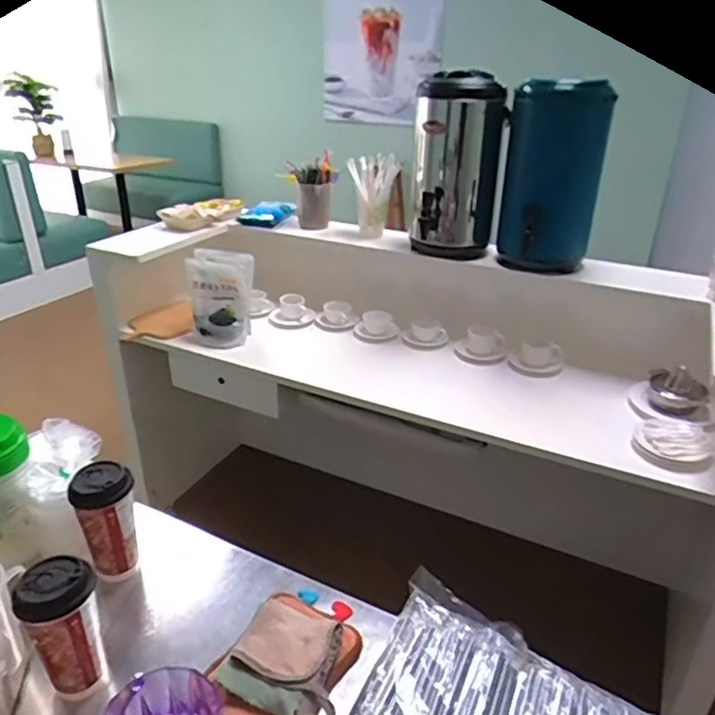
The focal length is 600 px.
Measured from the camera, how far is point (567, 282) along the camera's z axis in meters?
1.57

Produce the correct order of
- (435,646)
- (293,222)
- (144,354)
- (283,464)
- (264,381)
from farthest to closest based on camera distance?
1. (283,464)
2. (293,222)
3. (144,354)
4. (264,381)
5. (435,646)

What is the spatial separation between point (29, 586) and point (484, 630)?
1.861ft

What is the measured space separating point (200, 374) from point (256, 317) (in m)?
0.33

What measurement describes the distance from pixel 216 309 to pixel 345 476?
0.98m

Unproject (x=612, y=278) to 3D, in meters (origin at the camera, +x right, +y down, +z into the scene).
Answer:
(0.625, -0.195, 1.479)

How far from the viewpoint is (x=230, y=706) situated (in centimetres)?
73.1

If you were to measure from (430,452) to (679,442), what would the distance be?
587 millimetres

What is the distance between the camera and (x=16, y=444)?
2.911 ft

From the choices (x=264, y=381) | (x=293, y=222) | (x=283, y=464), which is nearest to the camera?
(x=264, y=381)

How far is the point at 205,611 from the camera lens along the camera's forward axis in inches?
34.73

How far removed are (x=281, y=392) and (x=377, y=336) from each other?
0.39 m

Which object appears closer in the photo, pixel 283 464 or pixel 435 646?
pixel 435 646

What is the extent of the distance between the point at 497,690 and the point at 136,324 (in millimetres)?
1501

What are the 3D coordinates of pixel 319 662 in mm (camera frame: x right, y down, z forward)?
(-48, 384, 758)

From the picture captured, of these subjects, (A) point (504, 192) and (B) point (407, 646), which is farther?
(A) point (504, 192)

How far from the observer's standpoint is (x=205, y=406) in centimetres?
223.1

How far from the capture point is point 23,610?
2.235ft

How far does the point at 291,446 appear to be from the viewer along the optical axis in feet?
7.81

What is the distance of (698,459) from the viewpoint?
130.9 centimetres

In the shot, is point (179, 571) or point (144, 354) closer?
point (179, 571)

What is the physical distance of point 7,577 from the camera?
773 millimetres

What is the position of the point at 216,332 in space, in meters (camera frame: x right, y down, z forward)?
(-0.411, -0.072, 1.755)
